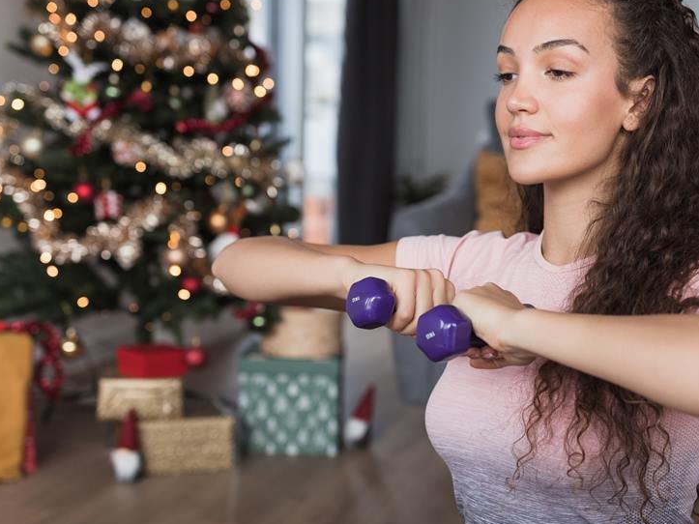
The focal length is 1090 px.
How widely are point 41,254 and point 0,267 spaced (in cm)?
32

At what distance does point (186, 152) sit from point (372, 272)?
2.07m

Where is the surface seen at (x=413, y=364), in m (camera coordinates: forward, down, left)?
(3.16, 0.30, -0.18)

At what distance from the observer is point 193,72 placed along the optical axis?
3128 millimetres

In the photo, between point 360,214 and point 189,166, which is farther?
point 360,214

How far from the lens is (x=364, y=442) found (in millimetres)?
3121

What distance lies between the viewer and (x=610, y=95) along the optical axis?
1.11m

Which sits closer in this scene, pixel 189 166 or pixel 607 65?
pixel 607 65

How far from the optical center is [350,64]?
5.55 metres

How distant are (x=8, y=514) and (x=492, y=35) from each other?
470 cm

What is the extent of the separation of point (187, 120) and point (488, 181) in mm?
1055

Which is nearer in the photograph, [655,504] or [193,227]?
[655,504]

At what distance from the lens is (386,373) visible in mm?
4070

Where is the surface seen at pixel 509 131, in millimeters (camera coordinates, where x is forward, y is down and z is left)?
(1138, -136, -167)

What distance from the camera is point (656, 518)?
1.10 meters

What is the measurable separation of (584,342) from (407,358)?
2.30 metres

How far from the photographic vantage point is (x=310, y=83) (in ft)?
19.0

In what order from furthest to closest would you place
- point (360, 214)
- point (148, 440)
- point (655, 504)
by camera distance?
point (360, 214)
point (148, 440)
point (655, 504)

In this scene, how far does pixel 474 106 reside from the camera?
6.54 m

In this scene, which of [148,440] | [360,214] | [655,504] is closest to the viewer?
[655,504]

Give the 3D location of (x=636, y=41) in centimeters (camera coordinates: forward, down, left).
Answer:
(112, -23, -29)

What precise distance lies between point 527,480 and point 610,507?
0.09m

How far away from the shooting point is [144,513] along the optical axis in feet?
8.38
